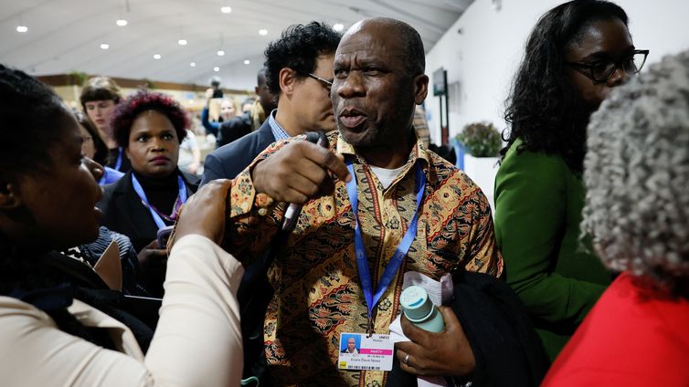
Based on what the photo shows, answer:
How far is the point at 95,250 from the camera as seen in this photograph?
1545mm

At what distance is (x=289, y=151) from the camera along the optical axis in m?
1.01

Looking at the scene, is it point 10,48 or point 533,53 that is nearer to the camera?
point 533,53

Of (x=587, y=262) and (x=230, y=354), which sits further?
(x=587, y=262)

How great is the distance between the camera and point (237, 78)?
28926 mm

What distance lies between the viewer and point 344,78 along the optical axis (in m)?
1.50

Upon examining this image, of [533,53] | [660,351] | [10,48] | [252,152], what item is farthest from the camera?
[10,48]

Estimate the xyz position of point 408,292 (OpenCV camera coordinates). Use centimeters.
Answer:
(15, 23, 118)

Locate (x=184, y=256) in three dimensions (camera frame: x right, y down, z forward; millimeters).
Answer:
(-286, 112, 907)

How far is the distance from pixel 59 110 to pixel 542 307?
1259 mm

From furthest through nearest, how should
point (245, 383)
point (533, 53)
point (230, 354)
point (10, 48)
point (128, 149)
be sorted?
point (10, 48) → point (128, 149) → point (533, 53) → point (245, 383) → point (230, 354)

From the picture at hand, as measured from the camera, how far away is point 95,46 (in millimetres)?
16828

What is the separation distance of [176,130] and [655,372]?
292 centimetres

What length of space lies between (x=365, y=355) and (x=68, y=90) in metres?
8.01

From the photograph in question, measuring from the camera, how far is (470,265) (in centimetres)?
145

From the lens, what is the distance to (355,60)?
1.47 meters

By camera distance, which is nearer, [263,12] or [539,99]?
[539,99]

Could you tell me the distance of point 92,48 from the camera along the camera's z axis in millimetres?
16937

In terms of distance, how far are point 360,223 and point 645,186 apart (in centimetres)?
82

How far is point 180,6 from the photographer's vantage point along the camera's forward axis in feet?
48.1

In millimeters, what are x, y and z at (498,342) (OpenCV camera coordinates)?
(361, 350, 1194)

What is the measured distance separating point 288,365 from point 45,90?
2.95 feet

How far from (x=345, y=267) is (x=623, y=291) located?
0.74 m
